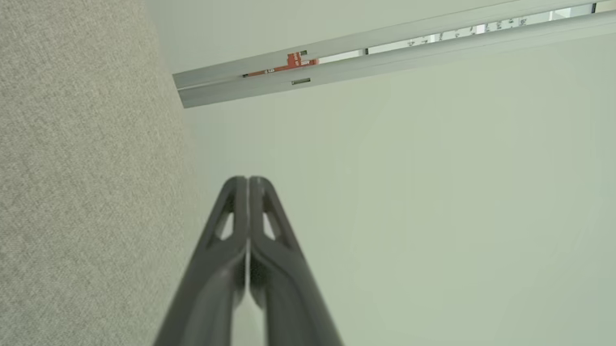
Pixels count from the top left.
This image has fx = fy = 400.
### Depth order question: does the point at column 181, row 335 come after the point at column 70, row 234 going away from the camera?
No.

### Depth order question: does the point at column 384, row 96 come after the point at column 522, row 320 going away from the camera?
No.

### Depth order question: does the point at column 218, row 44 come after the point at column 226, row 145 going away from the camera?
No.

